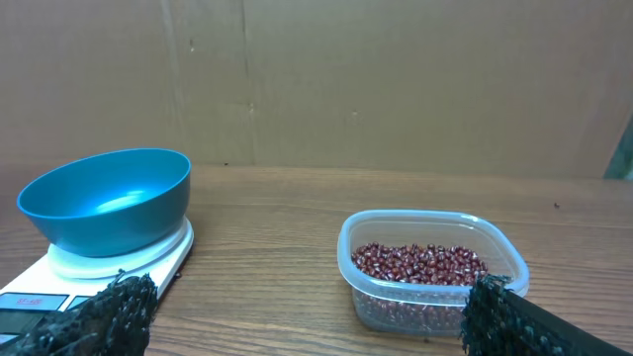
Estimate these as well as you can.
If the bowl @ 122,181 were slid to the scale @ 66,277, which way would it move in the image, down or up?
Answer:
down
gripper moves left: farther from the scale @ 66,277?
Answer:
no
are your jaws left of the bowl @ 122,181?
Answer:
no
